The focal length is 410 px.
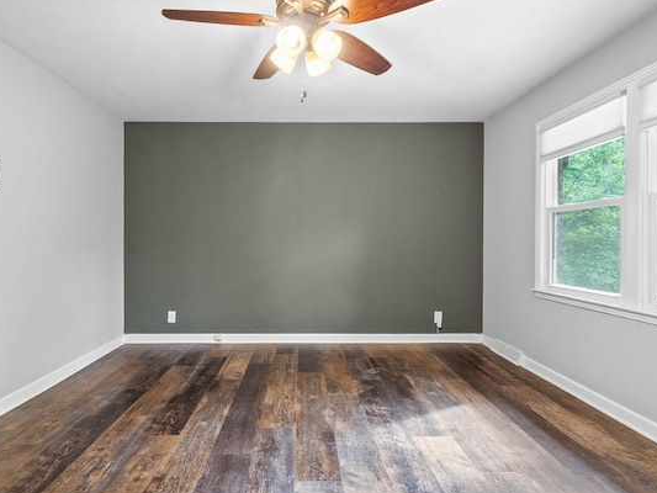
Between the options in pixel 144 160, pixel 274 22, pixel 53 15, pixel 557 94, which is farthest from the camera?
pixel 144 160

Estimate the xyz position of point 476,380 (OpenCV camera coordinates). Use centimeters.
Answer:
(121, 110, 349)

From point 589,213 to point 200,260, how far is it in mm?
3717

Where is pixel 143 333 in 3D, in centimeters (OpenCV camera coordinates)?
(-209, 98, 458)

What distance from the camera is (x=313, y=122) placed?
469 cm

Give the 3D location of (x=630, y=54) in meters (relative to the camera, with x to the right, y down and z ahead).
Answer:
(1.90, -1.21, 2.71)

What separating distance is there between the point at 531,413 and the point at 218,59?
3.31 meters

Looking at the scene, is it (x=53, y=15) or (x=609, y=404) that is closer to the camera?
(x=53, y=15)

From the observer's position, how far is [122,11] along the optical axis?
2.39 m

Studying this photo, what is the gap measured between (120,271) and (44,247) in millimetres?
1358

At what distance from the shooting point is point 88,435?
2386 millimetres

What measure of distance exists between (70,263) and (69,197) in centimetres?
57

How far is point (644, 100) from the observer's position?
264 centimetres

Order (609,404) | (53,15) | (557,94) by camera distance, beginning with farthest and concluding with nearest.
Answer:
(557,94) → (609,404) → (53,15)

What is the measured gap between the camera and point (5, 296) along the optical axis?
8.93 feet

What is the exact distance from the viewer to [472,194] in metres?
4.83

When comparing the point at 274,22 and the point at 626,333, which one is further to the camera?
the point at 626,333

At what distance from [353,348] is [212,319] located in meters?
1.60

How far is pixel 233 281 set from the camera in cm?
465

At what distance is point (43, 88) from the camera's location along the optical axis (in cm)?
312

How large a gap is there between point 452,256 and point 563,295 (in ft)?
4.99

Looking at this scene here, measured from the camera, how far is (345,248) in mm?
4723

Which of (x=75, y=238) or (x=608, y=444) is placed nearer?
(x=608, y=444)
